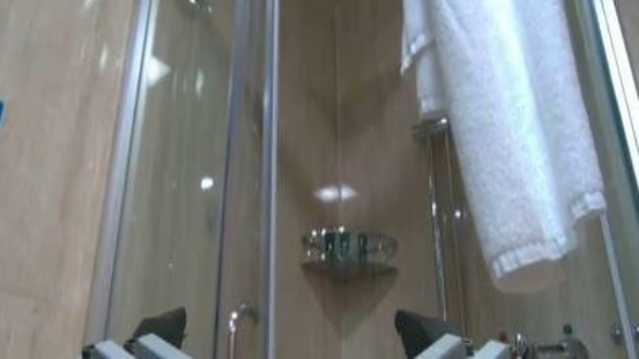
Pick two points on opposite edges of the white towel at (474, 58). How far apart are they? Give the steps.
Actual size ≈ 19.6 cm
Opposite edges: (417, 71), (569, 39)
Apparent size = √((569 - 417)² + (71 - 39)²) = 155 px
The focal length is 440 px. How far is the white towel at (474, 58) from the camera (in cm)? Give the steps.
Depth = focal length · actual size / apparent size = 440 · 19.6 / 155 = 55.6 cm
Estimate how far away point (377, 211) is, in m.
1.440
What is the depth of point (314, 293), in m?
1.380
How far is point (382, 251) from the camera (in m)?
1.377
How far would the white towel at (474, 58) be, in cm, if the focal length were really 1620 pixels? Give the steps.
Depth = focal length · actual size / apparent size = 1620 · 19.6 / 155 = 204.9 cm
